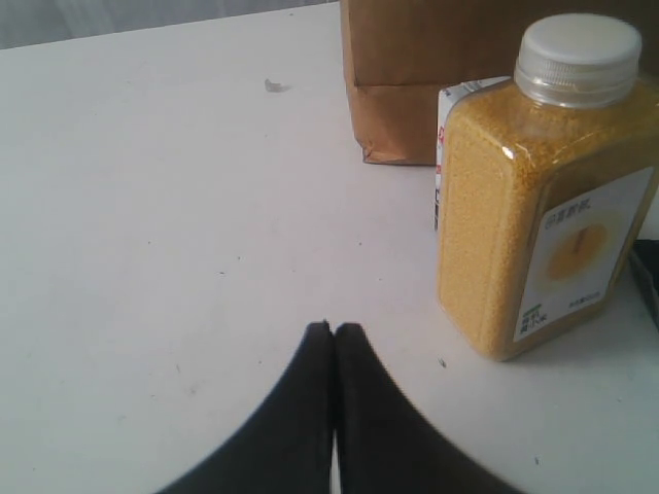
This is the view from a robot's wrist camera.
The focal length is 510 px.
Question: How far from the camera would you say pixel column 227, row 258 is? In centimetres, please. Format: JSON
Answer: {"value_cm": 29.9}

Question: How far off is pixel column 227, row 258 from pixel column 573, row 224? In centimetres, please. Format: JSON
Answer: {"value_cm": 18.9}

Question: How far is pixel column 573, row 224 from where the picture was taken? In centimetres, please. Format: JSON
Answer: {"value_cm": 18.2}

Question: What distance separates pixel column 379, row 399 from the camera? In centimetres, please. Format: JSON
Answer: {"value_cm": 8.3}

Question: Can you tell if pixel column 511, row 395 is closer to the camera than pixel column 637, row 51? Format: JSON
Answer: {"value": false}

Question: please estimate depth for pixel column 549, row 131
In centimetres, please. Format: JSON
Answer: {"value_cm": 16.4}

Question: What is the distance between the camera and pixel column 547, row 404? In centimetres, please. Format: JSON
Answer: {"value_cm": 21.2}

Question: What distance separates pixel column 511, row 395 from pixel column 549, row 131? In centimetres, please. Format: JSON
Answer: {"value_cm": 11.5}

